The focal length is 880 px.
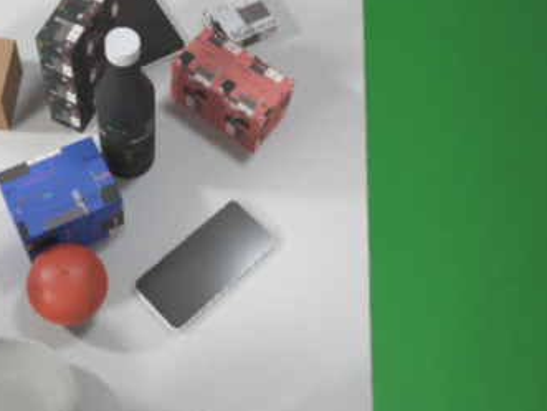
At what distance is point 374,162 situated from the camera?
6.904ft

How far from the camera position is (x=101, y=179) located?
0.888 m

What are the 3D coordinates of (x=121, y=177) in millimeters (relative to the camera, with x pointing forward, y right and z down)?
(979, -169, -31)

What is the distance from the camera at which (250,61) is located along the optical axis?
976mm

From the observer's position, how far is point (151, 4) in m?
1.070

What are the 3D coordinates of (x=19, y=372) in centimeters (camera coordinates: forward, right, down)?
(88.0, -25.0, 16.4)

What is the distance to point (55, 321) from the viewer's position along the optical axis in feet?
2.852

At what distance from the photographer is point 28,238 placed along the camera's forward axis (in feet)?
2.804

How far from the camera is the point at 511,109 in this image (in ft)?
7.257

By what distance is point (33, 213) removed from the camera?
2.837 feet

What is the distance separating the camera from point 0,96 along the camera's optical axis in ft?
3.042
